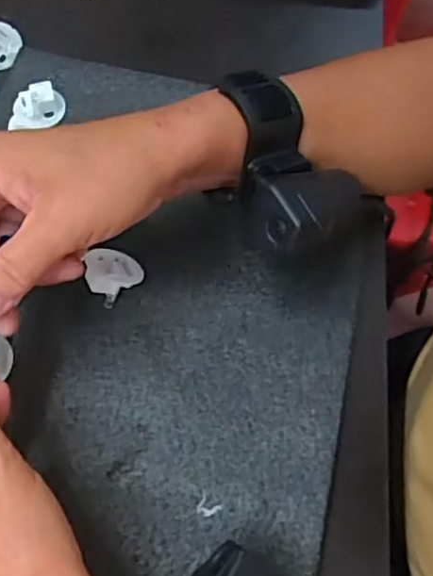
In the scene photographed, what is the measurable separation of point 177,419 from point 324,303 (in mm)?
101

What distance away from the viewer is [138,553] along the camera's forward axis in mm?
313

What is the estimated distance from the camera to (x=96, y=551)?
1.022 feet

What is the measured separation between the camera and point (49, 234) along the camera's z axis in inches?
10.13

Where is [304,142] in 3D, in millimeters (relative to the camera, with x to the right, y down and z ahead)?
(45, -75, 323)

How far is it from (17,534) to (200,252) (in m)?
0.19

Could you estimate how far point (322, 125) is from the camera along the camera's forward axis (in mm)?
324

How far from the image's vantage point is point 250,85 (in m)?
0.30

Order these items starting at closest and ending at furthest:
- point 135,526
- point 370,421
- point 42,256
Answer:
point 42,256 < point 135,526 < point 370,421

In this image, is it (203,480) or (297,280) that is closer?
(203,480)

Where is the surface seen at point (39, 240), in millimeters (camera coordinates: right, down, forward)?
(-73, -20, 257)

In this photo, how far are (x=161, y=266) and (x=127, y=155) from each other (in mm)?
110

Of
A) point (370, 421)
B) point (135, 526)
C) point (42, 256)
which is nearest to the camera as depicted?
point (42, 256)

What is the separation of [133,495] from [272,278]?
135 millimetres

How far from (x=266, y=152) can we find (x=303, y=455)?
0.495 ft

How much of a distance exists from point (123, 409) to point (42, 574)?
115mm

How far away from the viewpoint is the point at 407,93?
34.4cm

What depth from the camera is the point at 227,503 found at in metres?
0.32

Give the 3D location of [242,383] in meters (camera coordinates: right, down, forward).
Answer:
(0.013, 0.049, 0.343)

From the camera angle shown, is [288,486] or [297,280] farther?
[297,280]

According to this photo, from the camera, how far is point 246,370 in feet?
1.13

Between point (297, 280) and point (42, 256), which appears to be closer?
point (42, 256)

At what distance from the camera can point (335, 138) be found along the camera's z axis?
33.0cm
